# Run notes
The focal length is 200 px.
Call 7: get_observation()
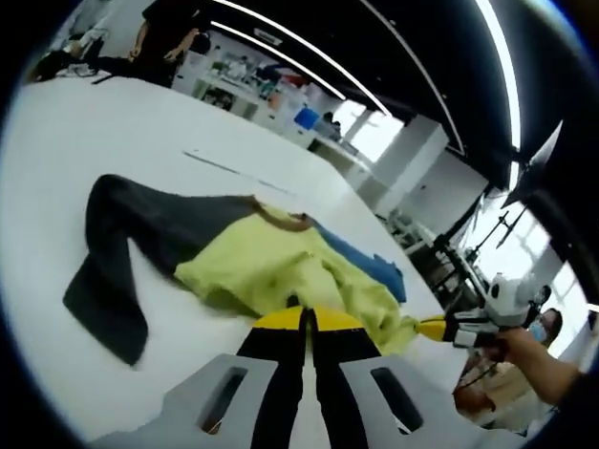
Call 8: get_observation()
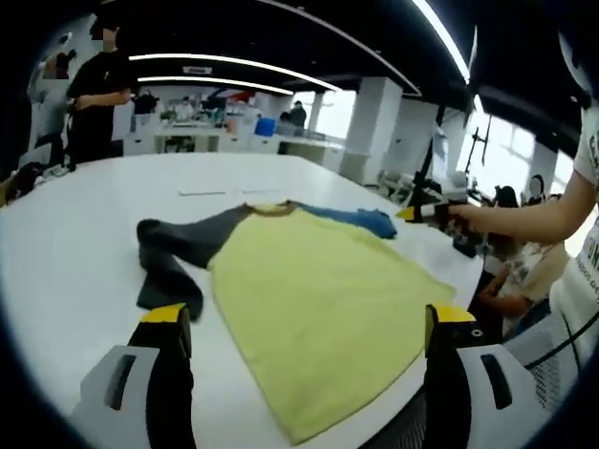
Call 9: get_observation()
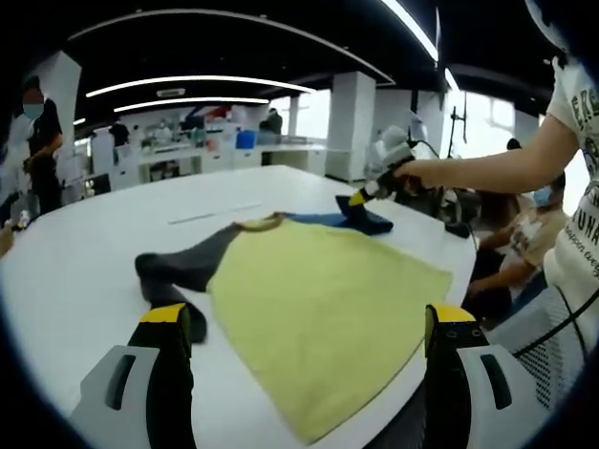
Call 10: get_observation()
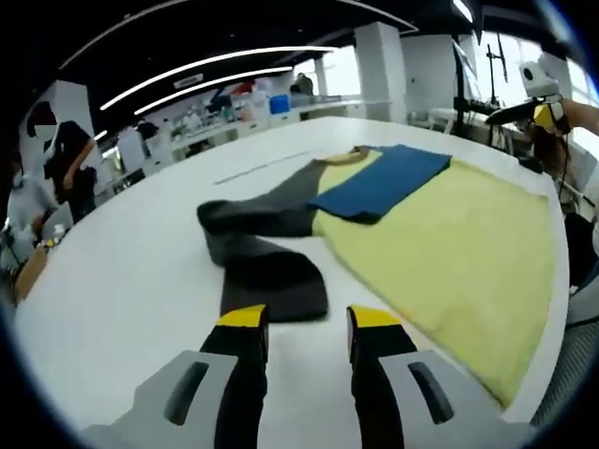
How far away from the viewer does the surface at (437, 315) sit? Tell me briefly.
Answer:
It's 0.11 m away.
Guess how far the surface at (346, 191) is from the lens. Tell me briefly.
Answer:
0.26 m from the camera.
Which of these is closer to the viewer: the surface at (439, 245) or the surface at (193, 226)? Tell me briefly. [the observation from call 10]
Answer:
It looks like the surface at (439, 245) is nearer.
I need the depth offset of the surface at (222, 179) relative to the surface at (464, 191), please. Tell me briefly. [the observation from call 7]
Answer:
That's about -3.18 m.
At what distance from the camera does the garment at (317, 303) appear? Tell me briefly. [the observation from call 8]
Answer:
Somewhere near 0.25 m.
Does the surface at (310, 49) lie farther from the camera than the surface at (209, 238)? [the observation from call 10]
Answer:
Yes
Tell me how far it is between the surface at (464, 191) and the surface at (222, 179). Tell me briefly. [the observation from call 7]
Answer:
~5.15 m
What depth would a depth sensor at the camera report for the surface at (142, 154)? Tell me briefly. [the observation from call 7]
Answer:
It's 0.26 m away.
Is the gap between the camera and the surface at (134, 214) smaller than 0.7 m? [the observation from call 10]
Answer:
Yes
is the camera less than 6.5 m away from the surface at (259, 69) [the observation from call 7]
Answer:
Yes
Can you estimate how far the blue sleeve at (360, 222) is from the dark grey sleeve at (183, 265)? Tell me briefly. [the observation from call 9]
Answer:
Roughly 0.40 m.
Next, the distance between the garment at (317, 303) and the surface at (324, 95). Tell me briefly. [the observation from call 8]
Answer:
About 6.34 m apart.
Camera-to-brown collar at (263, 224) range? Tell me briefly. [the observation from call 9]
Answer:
The brown collar at (263, 224) sits about 0.47 m away.
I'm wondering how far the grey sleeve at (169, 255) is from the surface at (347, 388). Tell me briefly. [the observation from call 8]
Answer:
Roughly 0.28 m in a straight line.
